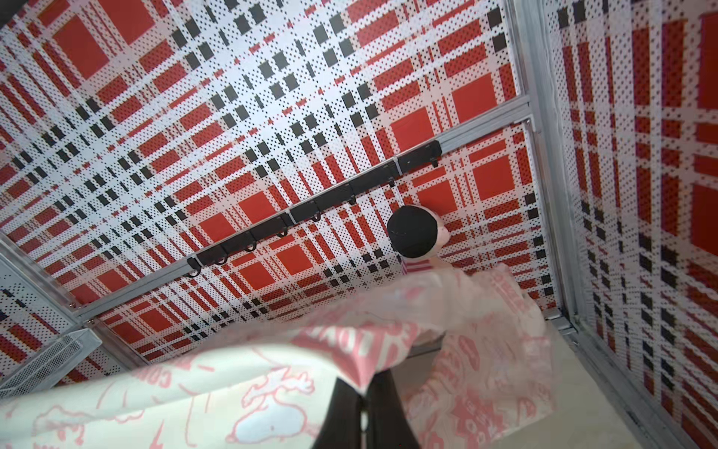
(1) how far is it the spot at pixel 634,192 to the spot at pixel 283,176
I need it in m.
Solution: 0.56 m
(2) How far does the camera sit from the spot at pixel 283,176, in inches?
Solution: 21 in
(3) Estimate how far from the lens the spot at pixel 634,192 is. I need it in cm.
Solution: 32 cm
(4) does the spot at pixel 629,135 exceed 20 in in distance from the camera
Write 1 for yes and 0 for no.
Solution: 0
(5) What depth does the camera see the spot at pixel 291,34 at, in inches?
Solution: 17 in
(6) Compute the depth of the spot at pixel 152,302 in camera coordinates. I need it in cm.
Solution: 70 cm
